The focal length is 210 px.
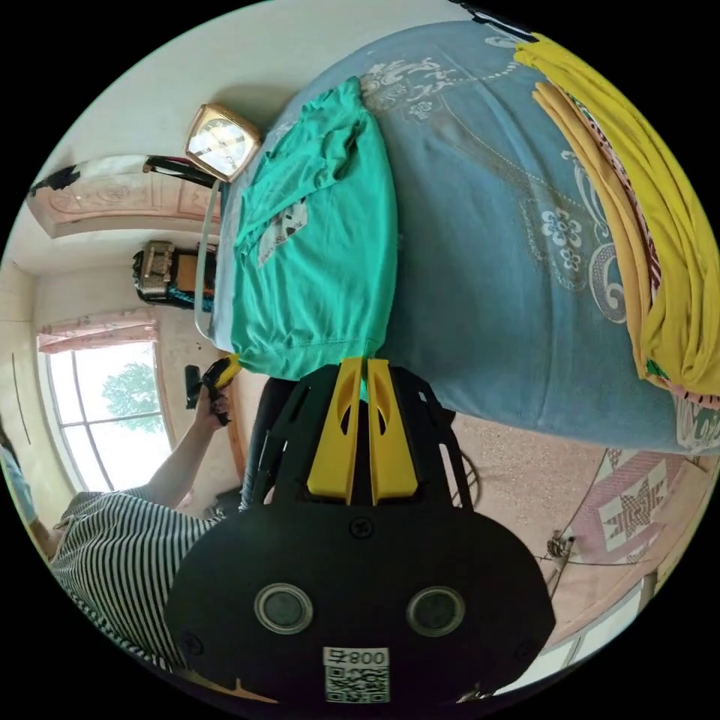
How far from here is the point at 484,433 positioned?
2.281 ft

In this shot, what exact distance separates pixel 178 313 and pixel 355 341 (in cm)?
319.9

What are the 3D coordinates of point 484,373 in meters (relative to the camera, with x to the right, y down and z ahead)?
(0.111, 0.007, 0.175)

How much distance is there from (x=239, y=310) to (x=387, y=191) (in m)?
0.55

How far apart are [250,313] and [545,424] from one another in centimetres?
63.9

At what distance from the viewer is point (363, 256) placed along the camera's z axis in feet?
0.84

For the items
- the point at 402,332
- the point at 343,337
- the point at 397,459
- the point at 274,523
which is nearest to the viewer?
the point at 274,523

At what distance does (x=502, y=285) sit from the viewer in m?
0.15

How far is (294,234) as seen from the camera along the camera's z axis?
0.36 meters

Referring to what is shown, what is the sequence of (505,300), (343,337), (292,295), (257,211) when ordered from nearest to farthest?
(505,300)
(343,337)
(292,295)
(257,211)

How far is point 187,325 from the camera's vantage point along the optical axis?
227.8cm

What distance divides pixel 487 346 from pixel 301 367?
0.29 m

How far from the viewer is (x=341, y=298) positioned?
28.3 centimetres

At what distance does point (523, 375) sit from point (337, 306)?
0.24 meters

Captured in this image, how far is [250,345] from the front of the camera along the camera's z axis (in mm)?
501

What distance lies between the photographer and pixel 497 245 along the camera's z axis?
152 mm

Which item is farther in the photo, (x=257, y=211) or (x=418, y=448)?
(x=257, y=211)

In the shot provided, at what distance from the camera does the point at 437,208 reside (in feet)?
0.60

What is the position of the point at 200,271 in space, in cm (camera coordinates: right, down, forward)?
(-80.8, -46.3, 79.7)

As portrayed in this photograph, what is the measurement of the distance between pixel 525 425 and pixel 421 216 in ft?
0.80

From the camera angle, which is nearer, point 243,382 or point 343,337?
point 343,337

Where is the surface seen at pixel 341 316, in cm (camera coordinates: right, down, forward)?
(-3.1, -6.8, 28.4)
